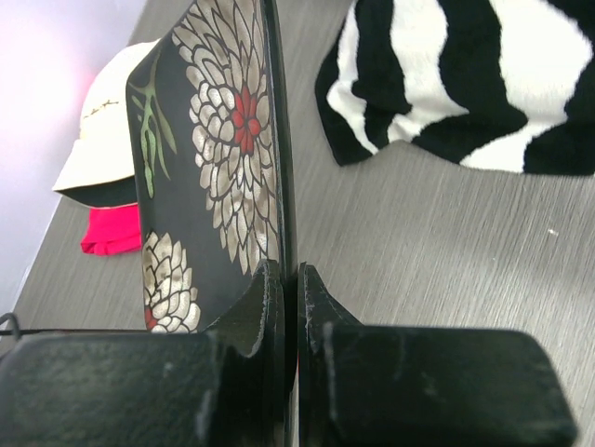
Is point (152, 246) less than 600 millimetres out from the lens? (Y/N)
Y
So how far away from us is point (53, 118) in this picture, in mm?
496 millimetres
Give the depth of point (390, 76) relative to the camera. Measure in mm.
325 millimetres
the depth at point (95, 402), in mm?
30 millimetres
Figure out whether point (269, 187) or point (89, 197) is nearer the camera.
point (269, 187)
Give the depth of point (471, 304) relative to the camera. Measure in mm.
332 millimetres
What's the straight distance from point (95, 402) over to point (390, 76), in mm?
344 millimetres
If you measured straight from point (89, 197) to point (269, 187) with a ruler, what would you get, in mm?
419 millimetres
